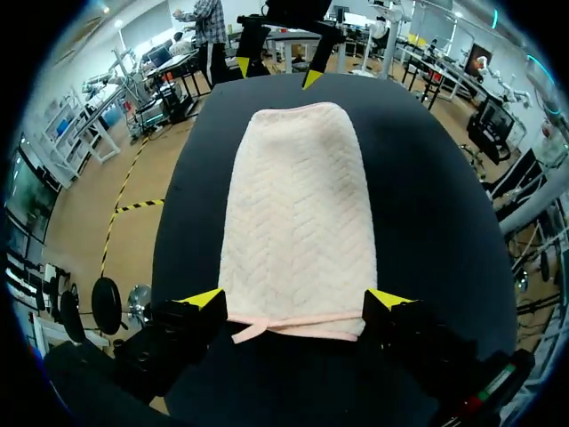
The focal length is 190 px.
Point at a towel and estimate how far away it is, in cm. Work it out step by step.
Location: (299, 213)
Endpoints: (225, 224), (372, 221)
Span in pixels = √((372 − 225)² + (224 − 221)²) = 147 px
True span ≈ 17.8 cm
Depth = focal length × true span / span in pixels = 190 × 17.8 / 147 = 23.0 cm
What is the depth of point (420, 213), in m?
0.245
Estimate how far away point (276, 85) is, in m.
0.427
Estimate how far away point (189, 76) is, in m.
1.980
